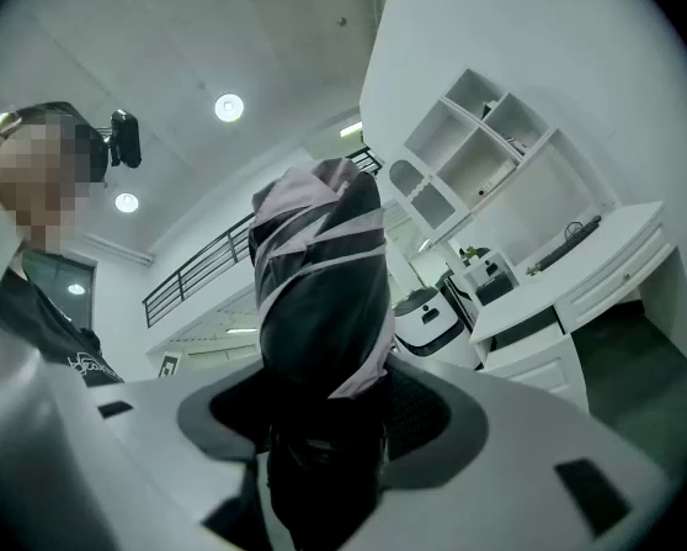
- Can you see whether the surface at 346,337 or the surface at 445,243 is farther from the camera?
a: the surface at 445,243
b: the surface at 346,337
- a
- Can you see whether the surface at 248,163 or the surface at 352,271 is farther from the camera?
a: the surface at 248,163
b: the surface at 352,271
- a
- Can you see whether the surface at 317,222 or the surface at 337,128 is farther from the camera?
a: the surface at 337,128
b: the surface at 317,222
- a
- At what distance from the camera does the surface at 278,222 appear?
a: 0.124 metres
b: 0.062 metres
c: 0.088 metres
- c
- What is the true 3D distance from the surface at 317,222 to the surface at 248,163?
a: 7.937 metres
b: 2.375 metres
c: 4.342 metres
d: 1.299 metres
- c
